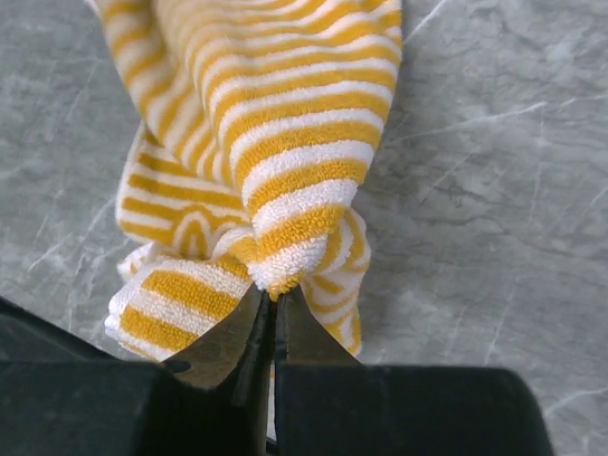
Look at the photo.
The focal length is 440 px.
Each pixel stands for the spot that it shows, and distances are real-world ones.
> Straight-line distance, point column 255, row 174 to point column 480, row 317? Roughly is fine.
about 18 cm
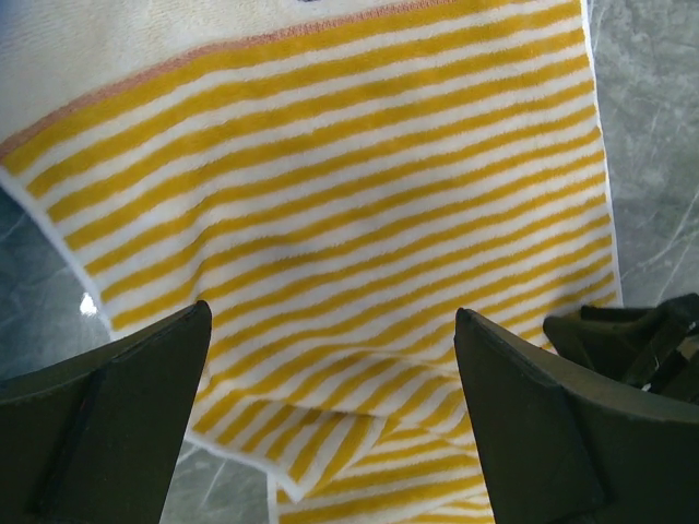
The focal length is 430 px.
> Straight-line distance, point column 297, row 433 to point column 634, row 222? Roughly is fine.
about 29 cm
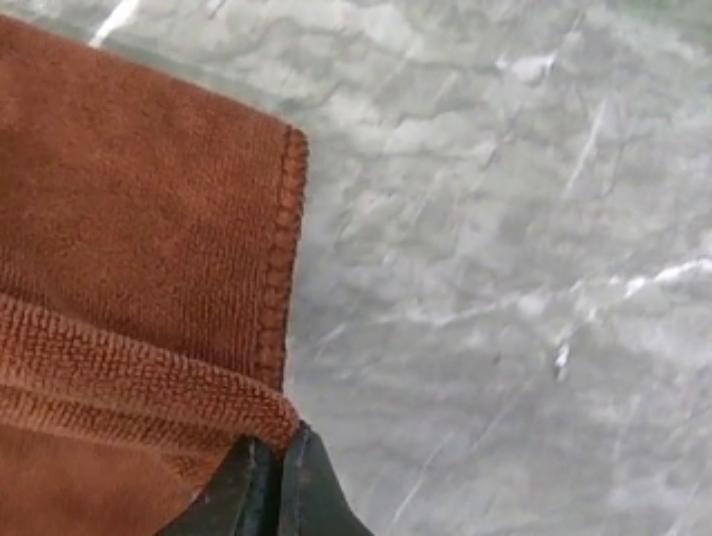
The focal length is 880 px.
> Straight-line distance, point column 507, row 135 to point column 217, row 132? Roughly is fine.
about 8 cm
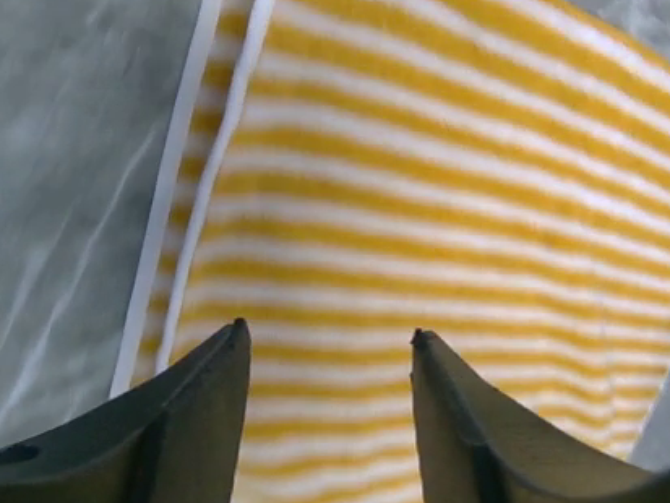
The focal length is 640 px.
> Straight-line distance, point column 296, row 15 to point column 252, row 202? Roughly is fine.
about 6 cm
